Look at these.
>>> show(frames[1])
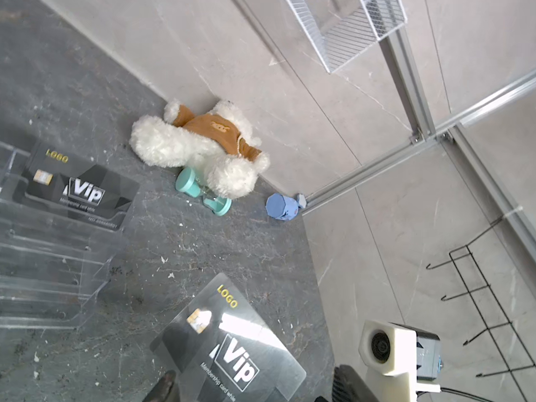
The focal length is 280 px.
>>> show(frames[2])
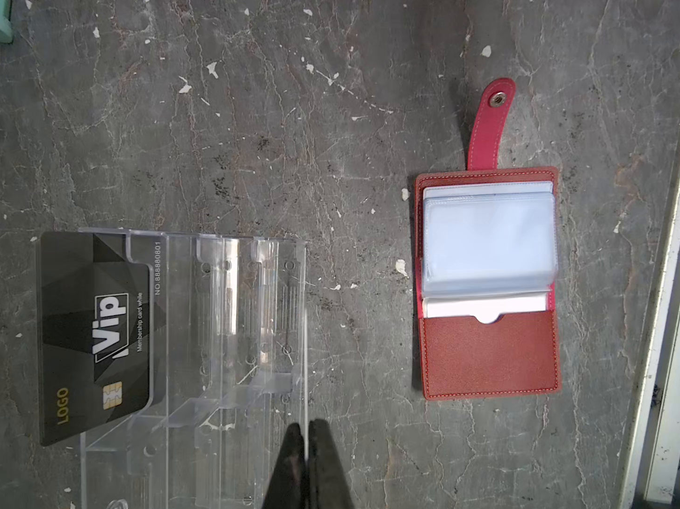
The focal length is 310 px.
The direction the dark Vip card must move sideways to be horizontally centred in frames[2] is right.
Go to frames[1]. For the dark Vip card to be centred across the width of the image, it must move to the right.
